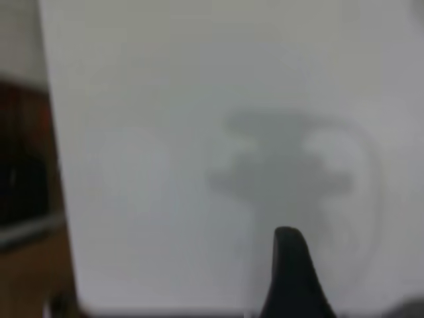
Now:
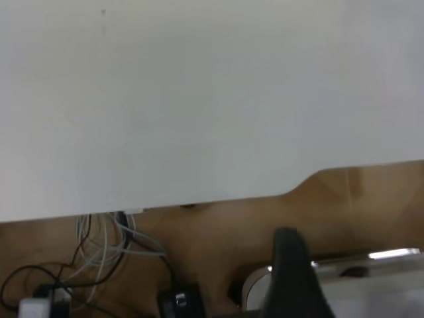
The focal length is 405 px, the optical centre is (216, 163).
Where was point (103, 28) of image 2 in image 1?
[207, 159]
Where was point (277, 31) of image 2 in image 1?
[374, 159]
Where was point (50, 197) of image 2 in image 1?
[171, 302]
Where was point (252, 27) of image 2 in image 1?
[348, 155]
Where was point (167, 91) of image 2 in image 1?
[265, 216]
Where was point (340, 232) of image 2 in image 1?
out of view
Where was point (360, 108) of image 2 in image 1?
out of view
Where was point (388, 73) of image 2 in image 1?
out of view
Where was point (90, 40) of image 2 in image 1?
[197, 169]
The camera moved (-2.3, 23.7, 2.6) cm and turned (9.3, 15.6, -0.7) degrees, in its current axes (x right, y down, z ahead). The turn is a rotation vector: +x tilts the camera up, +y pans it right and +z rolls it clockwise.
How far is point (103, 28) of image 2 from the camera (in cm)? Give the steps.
In image 1: (207, 159)
Lens distortion: small
Without the rotation = (207, 159) rotated by (-9.3, -15.6, 0.7) degrees = (92, 226)
Disparity in y = 226 - 28 = 198 px
Pixels from centre = 226 - 163 = 63 px
Depth = (focal length * move down - pixels from centre * move ahead) / disparity = (405 * 23.7 - 63 * 2.6) / 198 = (9598.5 - 163.8) / 198 = 9434.7 / 198 = 47.7 cm
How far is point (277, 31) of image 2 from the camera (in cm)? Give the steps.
In image 1: (374, 159)
Lens distortion: small
Without the rotation = (374, 159) rotated by (-9.3, -15.6, 0.7) degrees = (257, 225)
Disparity in y = 225 - 31 = 194 px
Pixels from centre = 225 - 163 = 62 px
Depth = (focal length * move down - pixels from centre * move ahead) / disparity = (405 * 23.7 - 62 * 2.6) / 194 = (9598.5 - 161.2) / 194 = 9437.3 / 194 = 48.6 cm
